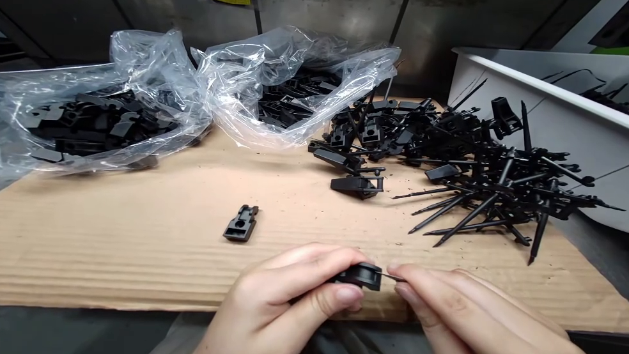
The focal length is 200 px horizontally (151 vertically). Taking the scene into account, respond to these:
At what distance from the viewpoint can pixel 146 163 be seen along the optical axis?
9.04 inches

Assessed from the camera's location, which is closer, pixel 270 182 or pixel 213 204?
pixel 213 204

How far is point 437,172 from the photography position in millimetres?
228

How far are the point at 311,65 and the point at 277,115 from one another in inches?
7.28

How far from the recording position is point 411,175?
24.9 centimetres

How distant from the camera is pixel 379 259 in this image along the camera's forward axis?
17.9 centimetres

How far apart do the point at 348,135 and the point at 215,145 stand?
17.8 centimetres

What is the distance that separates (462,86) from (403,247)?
1.271 ft

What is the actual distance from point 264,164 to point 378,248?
0.168 m

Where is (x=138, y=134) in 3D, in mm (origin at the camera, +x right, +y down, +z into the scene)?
(-205, -65, 232)

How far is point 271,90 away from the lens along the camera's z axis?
349mm

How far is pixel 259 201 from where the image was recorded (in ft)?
0.698

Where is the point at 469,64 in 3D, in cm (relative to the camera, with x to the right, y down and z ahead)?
(27.2, -26.2, 32.9)

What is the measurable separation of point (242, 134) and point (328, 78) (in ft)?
0.842

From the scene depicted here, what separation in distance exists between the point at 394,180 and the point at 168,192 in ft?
0.812

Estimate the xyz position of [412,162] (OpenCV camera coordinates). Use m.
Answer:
(0.127, -0.026, 0.260)

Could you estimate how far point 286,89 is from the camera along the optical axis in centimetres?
33.5

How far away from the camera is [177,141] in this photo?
0.695ft

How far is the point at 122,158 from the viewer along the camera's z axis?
0.209 meters
